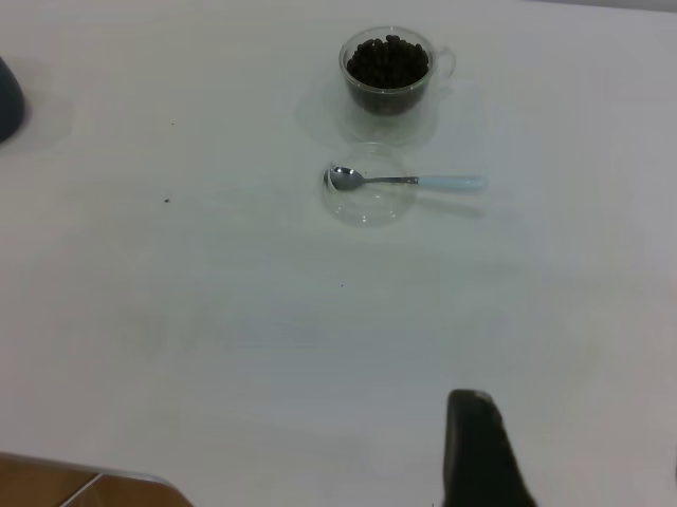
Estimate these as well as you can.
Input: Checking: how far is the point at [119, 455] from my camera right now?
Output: ~47.5 centimeters
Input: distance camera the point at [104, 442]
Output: ~48.1 centimeters
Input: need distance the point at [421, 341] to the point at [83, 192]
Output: ~34.2 centimeters
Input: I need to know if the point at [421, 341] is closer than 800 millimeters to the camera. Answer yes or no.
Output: yes
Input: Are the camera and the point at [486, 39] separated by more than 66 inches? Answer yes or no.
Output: no
